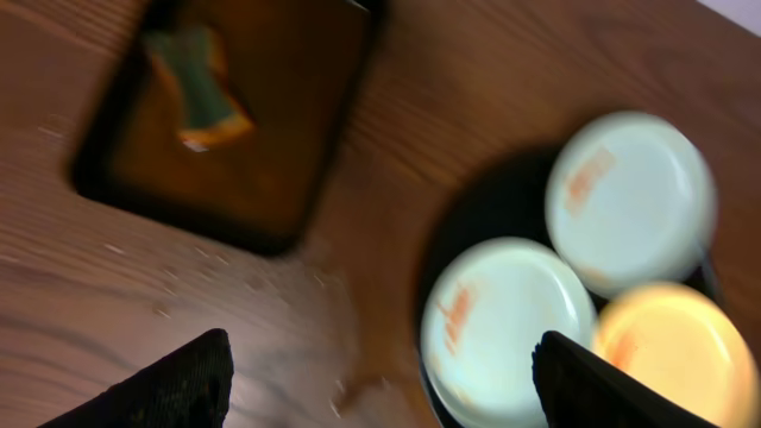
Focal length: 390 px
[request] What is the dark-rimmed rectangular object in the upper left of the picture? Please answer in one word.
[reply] Tray
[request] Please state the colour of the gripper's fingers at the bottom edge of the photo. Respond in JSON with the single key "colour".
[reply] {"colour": "black"}
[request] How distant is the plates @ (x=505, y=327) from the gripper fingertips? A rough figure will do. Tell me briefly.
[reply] I'd put it at 337 millimetres.
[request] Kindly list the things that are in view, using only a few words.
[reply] Tray, small green-and-orange item, three plates, dark round item, wooden surface, gripper fingers
